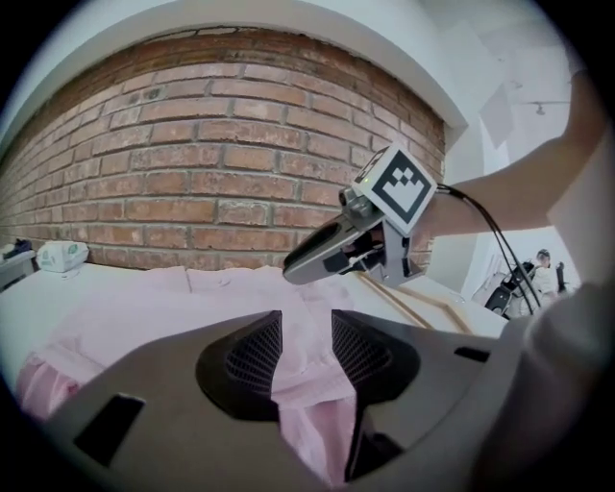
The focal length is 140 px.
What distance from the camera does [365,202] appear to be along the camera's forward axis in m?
0.140

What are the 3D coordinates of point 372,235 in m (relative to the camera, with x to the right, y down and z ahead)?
(0.074, -0.007, 0.156)

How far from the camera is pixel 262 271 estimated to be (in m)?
0.288

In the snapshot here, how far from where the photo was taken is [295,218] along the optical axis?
33.4 cm

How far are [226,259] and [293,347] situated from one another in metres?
0.251

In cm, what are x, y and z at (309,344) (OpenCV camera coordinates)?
(0.3, 11.4, 14.1)

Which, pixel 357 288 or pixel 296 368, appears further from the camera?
pixel 357 288

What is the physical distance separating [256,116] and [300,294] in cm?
37.6

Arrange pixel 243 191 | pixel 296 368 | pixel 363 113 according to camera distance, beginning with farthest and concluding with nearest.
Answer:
pixel 363 113 → pixel 243 191 → pixel 296 368

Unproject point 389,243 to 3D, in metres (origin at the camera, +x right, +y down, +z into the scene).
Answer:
(0.081, 0.002, 0.132)

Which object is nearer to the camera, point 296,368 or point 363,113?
point 296,368

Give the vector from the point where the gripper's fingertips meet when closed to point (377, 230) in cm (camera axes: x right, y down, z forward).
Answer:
(6.4, -6.5, 3.2)

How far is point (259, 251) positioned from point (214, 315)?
18.2cm

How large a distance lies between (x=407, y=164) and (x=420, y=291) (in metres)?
0.328

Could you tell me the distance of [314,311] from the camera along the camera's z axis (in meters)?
0.203

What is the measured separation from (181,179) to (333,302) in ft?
1.276

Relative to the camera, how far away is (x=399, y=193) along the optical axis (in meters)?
0.116

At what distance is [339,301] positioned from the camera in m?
0.242

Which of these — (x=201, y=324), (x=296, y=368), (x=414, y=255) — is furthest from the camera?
(x=414, y=255)

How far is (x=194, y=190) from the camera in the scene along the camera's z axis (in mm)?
250

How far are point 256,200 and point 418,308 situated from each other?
402mm

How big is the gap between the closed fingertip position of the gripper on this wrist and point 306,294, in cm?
13.9

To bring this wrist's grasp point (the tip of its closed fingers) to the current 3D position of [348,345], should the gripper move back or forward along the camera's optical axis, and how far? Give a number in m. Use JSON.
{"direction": "back", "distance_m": 0.034}

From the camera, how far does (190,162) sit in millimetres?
232

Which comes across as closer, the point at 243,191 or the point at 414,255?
the point at 243,191

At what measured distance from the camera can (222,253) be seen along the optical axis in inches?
11.77

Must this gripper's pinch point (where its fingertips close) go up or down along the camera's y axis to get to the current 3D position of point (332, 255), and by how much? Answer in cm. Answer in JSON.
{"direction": "up", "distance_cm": 3.9}
